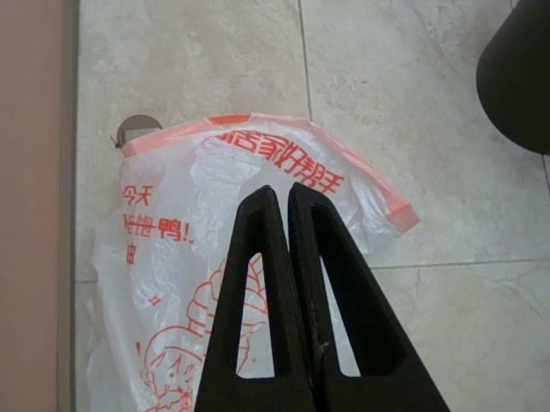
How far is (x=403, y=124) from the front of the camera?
0.773 meters

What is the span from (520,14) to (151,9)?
458 mm

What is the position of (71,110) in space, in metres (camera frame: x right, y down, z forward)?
(-0.246, -0.115, 0.674)

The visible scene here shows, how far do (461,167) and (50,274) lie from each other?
1.722 feet

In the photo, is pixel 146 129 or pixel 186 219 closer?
pixel 186 219

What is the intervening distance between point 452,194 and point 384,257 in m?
0.126

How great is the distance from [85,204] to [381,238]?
1.133 ft

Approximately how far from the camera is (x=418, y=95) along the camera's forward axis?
0.789 m

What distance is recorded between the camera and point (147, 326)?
1.535 ft

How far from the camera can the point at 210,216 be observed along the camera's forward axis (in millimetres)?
489

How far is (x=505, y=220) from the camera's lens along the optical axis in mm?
750

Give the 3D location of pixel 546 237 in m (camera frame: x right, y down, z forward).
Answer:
(0.342, 0.042, 0.749)

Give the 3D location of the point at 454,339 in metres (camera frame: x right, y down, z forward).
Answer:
(0.213, 0.162, 0.695)

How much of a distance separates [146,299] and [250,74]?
0.393 m

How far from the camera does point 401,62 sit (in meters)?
0.802

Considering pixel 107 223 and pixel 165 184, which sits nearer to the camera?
pixel 165 184

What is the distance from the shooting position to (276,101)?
75.8cm

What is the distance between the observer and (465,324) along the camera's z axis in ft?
2.303

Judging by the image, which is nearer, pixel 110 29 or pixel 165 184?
pixel 165 184

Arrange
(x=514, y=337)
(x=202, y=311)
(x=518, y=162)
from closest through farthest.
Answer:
(x=202, y=311), (x=514, y=337), (x=518, y=162)

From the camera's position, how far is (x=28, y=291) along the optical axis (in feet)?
1.636

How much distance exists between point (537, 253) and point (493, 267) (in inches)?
2.46

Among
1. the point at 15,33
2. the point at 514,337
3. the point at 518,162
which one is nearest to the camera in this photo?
the point at 15,33
